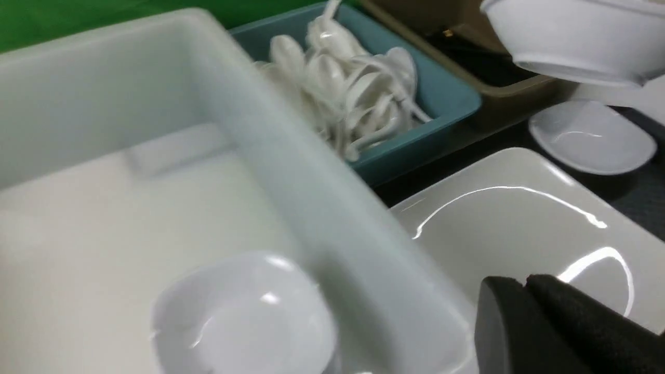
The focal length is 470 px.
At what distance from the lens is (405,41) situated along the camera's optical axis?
598 mm

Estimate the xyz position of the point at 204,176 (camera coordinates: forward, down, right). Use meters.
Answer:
(0.568, -0.020, -0.156)

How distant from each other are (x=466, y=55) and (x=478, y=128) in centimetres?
17.1

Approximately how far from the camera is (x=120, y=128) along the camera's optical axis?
57.7cm

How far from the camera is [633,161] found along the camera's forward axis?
54.4cm

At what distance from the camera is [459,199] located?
21.00 inches

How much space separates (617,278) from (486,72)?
35.0 centimetres

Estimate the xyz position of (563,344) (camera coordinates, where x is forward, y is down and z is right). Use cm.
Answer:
(9.0, 2.9, 4.4)

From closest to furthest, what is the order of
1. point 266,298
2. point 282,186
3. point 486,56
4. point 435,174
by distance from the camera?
point 266,298
point 282,186
point 435,174
point 486,56

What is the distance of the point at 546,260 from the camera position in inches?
19.03

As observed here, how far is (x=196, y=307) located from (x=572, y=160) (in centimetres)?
44.5

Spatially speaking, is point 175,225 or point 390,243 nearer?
point 390,243

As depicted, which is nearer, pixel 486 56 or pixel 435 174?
pixel 435 174

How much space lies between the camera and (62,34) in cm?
54.0

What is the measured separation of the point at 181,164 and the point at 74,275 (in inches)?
6.85

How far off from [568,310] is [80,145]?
59.0 centimetres

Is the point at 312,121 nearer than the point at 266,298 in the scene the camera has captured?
No

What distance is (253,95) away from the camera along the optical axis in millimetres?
455

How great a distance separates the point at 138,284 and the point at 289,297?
0.642 feet

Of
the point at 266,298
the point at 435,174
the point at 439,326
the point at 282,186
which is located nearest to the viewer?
the point at 439,326

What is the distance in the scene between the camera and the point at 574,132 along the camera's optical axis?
1.993 feet

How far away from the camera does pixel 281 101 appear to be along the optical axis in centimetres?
43.0

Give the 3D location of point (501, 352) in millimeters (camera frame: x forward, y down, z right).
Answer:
(98, 33, 35)
